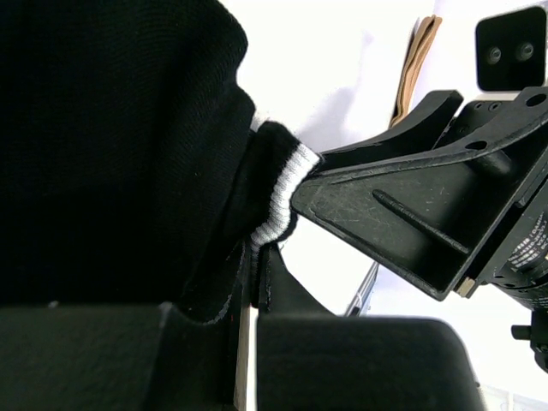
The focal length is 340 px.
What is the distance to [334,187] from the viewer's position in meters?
0.13

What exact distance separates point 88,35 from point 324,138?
18.6 centimetres

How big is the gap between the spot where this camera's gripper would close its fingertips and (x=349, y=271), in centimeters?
34.6

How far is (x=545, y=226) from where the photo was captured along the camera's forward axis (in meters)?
0.16

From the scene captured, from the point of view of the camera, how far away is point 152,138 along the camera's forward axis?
0.10m

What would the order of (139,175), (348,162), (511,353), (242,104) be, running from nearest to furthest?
(139,175) → (242,104) → (348,162) → (511,353)

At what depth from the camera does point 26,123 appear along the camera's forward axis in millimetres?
67

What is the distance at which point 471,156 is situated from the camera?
0.13 meters

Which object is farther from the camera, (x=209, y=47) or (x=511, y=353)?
(x=511, y=353)

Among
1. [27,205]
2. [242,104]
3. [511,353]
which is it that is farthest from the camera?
[511,353]

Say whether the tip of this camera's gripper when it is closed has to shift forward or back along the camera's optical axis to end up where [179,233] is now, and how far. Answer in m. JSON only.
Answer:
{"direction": "back", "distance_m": 0.038}

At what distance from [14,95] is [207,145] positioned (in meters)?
0.06

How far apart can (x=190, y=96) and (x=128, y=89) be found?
18mm

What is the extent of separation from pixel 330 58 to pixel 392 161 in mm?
108

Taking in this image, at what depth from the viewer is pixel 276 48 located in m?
0.15

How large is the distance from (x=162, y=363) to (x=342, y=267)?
1.309ft

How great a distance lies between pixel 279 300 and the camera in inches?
3.18

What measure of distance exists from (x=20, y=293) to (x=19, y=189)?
0.03 meters

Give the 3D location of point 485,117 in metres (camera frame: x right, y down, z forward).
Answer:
(0.109, -0.046, 0.170)

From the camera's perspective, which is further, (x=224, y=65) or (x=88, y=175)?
(x=224, y=65)

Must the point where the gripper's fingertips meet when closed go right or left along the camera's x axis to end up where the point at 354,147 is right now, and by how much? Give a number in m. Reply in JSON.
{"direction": "right", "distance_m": 0.047}

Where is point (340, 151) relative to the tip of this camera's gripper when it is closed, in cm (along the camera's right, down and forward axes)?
(4.0, -4.6, 1.9)

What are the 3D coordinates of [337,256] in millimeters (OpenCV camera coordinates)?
(73, 55, 376)

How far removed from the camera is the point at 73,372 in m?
0.03

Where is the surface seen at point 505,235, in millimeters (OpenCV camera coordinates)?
(102, 12, 145)

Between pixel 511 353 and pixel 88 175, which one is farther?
pixel 511 353

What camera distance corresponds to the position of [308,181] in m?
0.13
